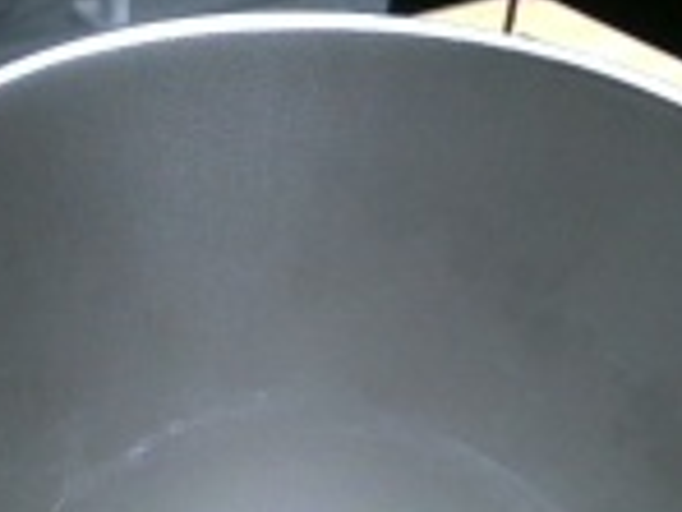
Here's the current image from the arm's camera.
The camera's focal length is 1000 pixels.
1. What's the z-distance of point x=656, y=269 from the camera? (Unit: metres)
I'd say 0.101 m.
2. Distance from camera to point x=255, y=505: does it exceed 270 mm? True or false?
False.
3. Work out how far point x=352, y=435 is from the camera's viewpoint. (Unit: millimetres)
About 124 mm.
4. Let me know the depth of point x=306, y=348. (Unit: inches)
Close to 4.8 in.
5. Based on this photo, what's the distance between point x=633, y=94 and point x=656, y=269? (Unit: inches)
About 0.7 in, straight-line.
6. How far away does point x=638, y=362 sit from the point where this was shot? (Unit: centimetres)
It's 10.3 cm away.
